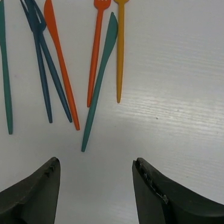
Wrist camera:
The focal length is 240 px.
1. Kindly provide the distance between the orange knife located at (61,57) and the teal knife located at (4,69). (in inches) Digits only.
3
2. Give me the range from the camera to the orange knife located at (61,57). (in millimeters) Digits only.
321
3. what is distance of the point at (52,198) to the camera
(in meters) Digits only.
0.11
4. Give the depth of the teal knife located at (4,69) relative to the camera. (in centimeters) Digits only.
32
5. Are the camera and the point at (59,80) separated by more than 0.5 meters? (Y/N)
N
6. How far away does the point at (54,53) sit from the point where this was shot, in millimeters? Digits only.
324
